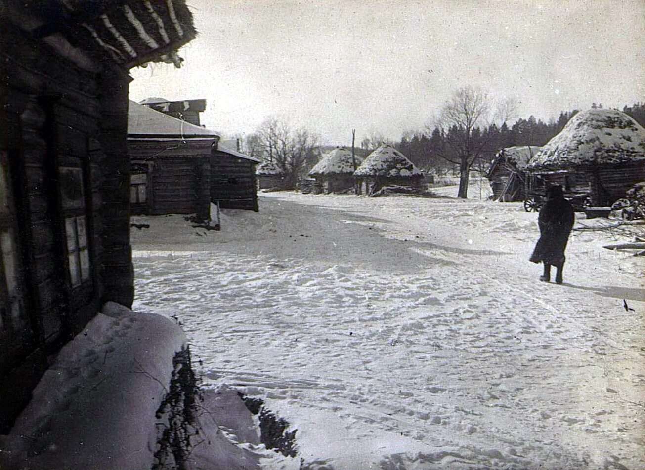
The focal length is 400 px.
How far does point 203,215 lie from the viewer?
39.5 feet

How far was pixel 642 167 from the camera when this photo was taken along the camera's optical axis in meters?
16.8

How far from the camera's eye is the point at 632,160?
16391mm

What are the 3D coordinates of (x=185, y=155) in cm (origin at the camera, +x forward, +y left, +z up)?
(1173, 406, 236)

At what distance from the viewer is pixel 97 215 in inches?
143

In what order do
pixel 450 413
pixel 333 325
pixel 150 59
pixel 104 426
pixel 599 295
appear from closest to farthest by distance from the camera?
pixel 104 426 < pixel 450 413 < pixel 150 59 < pixel 333 325 < pixel 599 295

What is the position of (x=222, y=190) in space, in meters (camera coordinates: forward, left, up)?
(17.48, 4.40, 1.97)

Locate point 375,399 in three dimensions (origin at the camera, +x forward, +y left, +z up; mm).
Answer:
(3334, -444, -1380)

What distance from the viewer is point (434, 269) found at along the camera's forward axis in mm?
8102

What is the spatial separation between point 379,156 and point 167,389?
34.3m

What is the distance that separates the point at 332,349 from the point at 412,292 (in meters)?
2.55

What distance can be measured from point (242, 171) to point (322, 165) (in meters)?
24.7

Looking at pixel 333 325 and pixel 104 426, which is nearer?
pixel 104 426

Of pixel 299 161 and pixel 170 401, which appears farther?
pixel 299 161

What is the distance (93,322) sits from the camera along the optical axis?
10.8 feet

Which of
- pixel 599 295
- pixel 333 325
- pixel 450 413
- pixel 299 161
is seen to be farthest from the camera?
pixel 299 161

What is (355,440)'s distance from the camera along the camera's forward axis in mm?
2754

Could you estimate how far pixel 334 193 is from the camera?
133ft

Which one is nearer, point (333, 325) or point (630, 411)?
point (630, 411)

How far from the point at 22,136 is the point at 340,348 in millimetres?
3345

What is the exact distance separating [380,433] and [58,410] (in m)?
2.03

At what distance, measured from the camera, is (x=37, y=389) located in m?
2.22

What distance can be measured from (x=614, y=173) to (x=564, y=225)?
13.4 meters
